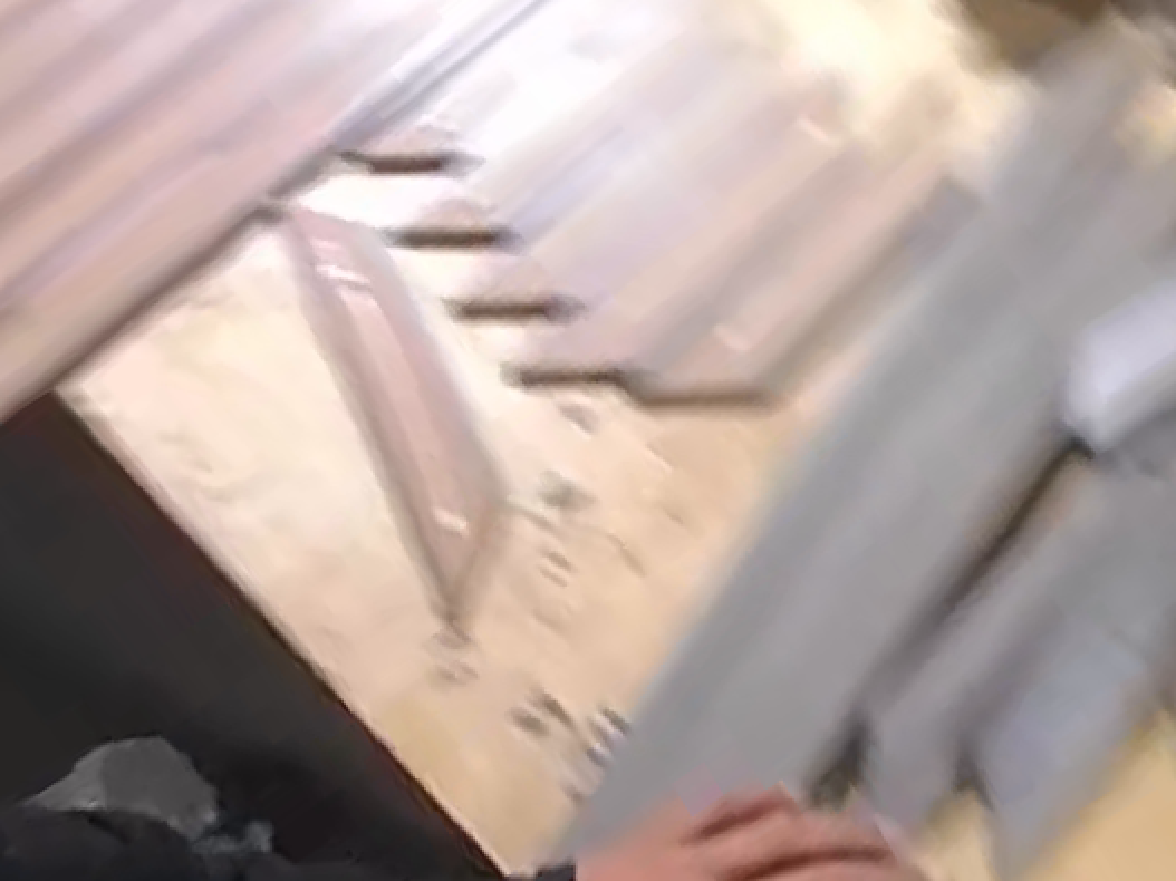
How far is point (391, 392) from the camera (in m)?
0.65
